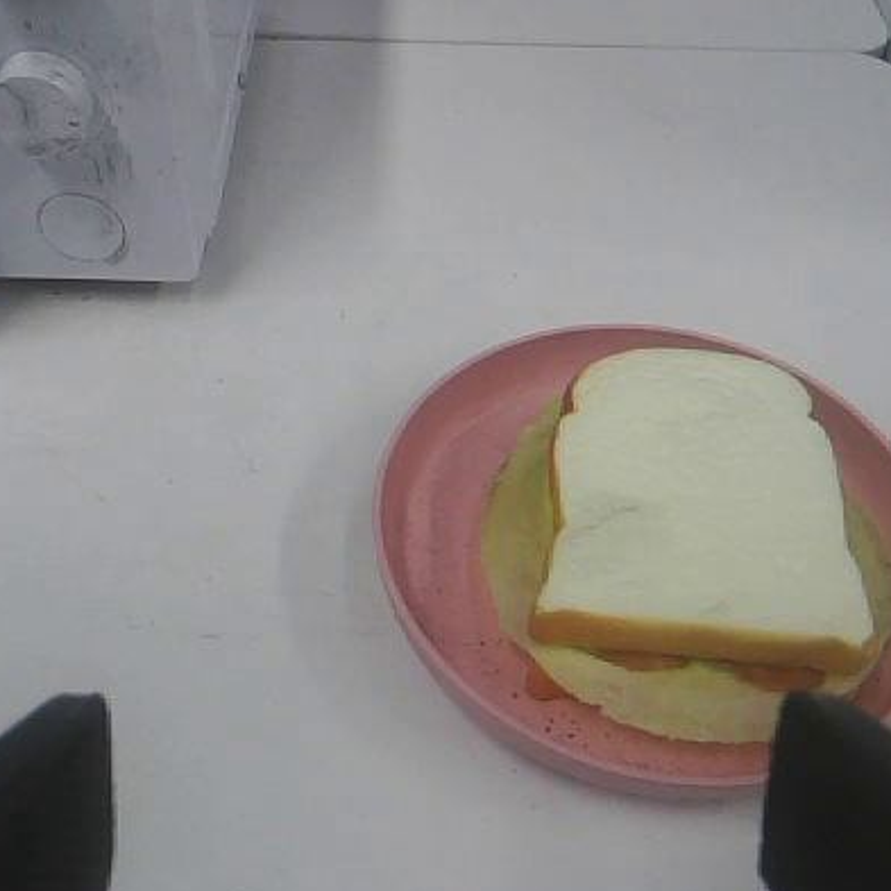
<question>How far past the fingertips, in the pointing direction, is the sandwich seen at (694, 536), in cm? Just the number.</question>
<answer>25.1</answer>
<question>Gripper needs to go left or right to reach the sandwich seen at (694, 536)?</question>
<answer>right</answer>
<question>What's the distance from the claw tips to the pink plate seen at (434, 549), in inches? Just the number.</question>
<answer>12.3</answer>
